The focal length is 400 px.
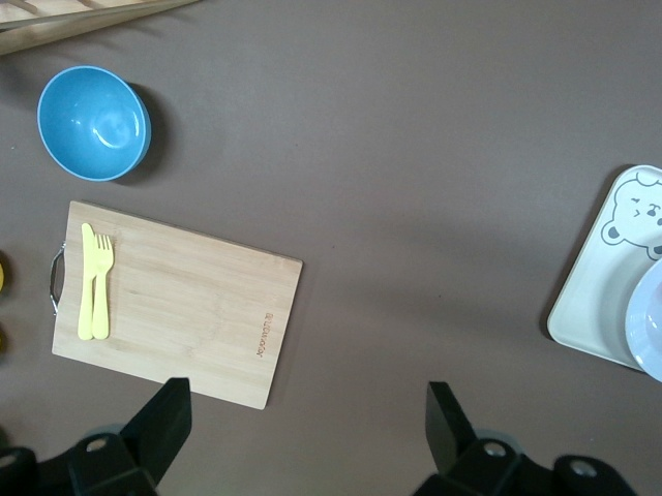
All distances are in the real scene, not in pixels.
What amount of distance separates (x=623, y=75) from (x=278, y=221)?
48.5 cm

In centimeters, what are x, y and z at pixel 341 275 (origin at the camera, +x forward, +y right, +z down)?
(57.1, 1.1, 3.3)

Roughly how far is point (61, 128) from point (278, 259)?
0.32 meters

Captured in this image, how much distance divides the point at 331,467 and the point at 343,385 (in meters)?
0.14

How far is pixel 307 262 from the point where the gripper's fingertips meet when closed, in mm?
407

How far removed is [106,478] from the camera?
0.299ft

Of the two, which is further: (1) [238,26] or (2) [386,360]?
(2) [386,360]

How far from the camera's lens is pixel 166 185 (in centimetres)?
55.1

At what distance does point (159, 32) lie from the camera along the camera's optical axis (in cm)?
51.2

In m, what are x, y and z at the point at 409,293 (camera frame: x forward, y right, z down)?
(0.574, 0.107, 0.060)

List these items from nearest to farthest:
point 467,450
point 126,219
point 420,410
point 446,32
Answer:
point 467,450, point 446,32, point 126,219, point 420,410

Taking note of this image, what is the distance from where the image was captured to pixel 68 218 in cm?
55.1

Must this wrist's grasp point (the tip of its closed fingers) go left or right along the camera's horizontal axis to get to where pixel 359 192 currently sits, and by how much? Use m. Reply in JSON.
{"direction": "right", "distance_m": 0.045}

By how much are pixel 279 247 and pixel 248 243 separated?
0.04 metres

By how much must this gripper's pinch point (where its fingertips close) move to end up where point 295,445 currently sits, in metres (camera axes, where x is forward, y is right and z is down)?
(0.462, -0.051, 0.242)

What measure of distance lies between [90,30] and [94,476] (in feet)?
1.96

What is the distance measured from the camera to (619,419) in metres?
0.60

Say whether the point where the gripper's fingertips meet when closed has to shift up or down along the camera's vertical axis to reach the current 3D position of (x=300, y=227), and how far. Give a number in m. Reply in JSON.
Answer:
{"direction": "up", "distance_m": 0.096}

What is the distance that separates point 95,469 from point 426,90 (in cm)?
52.7

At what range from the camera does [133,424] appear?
0.12 m

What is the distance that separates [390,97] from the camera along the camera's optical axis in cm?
52.1

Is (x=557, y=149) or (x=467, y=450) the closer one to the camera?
(x=467, y=450)

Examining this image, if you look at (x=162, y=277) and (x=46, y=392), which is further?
(x=46, y=392)

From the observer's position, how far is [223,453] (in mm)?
633

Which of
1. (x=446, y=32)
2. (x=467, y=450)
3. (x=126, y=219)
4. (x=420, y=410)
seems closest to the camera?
(x=467, y=450)

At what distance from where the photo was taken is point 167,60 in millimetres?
519

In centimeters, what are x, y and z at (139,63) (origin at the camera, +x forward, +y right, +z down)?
(52.1, -25.6, -24.8)
